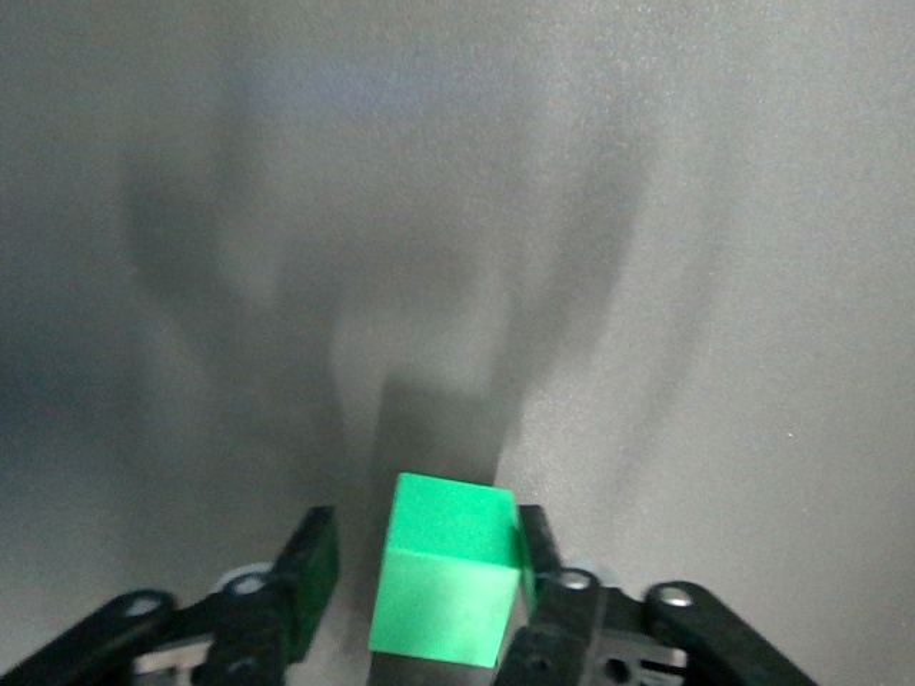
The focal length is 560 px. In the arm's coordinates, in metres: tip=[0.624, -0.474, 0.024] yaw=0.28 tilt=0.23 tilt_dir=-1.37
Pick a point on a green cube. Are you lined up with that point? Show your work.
Green cube: at (445, 568)
Going straight down, the gripper lands at: (427, 558)
Error right in the image ~ 0.006 m
Error up in the image ~ 0.010 m
Image right, in the arm's axes = (cos(yaw), sin(yaw)) = (cos(0.28), sin(0.28)) = (0.961, 0.276)
Image up, in the arm's axes = (-sin(yaw), cos(yaw)) = (-0.276, 0.961)
Move = error right * image right + error up * image up = 0.006 * (0.961, 0.276) + 0.010 * (-0.276, 0.961) = (0.003, 0.011) m
Goal = tip + move = (0.624, -0.474) + (0.003, 0.011) = (0.627, -0.463) m
Length of the move = sqrt(0.003**2 + 0.011**2) = 0.011 m
Lined up (within 0.02 m)? 0.011 < 0.02, so yes
